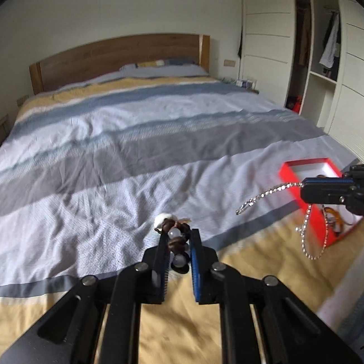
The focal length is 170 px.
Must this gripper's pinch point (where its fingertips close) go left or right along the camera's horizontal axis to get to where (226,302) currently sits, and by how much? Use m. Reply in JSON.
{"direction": "right", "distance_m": 0.019}

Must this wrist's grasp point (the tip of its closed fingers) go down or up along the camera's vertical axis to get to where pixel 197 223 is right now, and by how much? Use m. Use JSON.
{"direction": "down", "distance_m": 0.025}

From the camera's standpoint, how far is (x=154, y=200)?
29.3 centimetres

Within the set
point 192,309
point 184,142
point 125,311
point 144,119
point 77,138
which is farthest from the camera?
point 144,119

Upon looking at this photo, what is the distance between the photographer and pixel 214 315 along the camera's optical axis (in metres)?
0.157

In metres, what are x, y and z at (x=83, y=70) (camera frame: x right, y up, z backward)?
(-0.911, 1.058, -1.160)

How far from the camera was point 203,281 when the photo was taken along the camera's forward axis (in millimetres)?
71

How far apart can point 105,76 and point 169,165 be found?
125.3 cm

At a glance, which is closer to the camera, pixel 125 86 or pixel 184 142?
pixel 184 142

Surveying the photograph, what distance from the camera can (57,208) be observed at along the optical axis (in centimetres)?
26.3

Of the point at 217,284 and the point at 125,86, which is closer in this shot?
the point at 217,284

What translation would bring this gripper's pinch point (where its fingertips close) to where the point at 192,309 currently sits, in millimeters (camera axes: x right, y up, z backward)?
(14, -113, -35)

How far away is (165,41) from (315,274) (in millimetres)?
1915

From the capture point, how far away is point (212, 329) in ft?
0.465

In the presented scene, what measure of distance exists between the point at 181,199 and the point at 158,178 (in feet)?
0.227

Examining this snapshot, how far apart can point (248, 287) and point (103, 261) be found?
21.0cm

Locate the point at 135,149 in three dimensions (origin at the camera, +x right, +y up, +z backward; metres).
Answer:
(-0.116, 0.081, -0.413)

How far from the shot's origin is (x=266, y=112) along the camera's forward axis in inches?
26.76

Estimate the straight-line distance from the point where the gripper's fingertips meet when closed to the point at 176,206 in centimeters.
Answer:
15.5

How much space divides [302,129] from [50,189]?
874 mm

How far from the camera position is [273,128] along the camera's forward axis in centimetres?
53.5

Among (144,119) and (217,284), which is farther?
(144,119)

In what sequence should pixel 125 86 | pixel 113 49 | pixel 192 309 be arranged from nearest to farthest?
pixel 192 309
pixel 125 86
pixel 113 49

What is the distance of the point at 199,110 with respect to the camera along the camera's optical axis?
0.628 m

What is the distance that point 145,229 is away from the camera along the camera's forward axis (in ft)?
0.818

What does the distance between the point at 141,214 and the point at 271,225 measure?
220 millimetres

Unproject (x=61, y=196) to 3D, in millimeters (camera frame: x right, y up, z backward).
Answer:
(-245, -26, -286)
